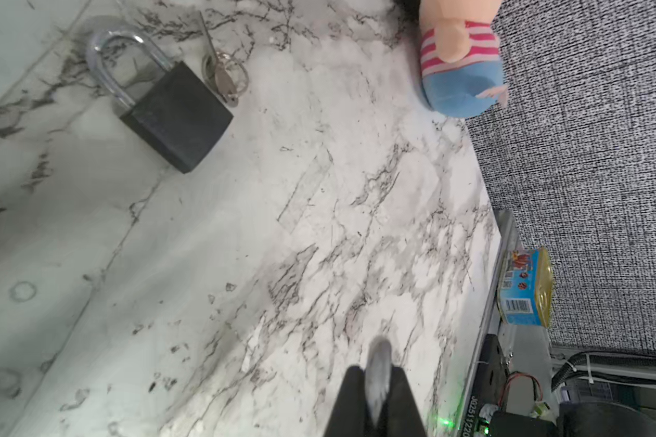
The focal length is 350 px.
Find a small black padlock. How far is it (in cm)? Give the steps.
Position in the image: (178, 117)
Opposite edges: (124, 123), (177, 62)
Apparent size = √((177 - 124)² + (123 - 62)²) = 81 px
True size ≈ 2.9 cm
Depth = focal length · true size / apparent size = 350 · 2.9 / 81 = 12.5 cm
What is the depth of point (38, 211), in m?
0.106
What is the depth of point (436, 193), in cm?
33.6
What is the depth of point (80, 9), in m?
0.122
